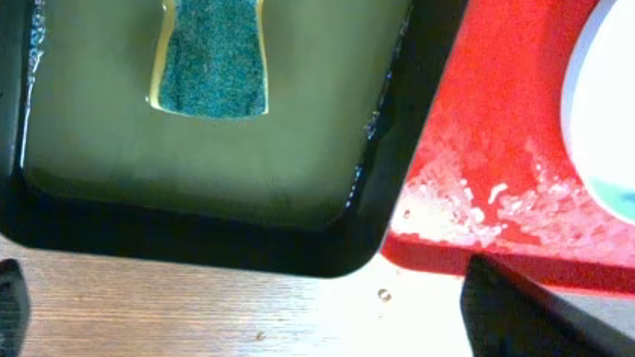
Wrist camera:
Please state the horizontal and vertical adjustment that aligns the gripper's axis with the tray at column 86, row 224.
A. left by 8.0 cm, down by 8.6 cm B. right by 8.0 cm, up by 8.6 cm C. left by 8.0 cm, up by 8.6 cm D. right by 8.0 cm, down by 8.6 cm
A
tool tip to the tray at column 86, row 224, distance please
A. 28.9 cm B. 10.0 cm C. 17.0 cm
C
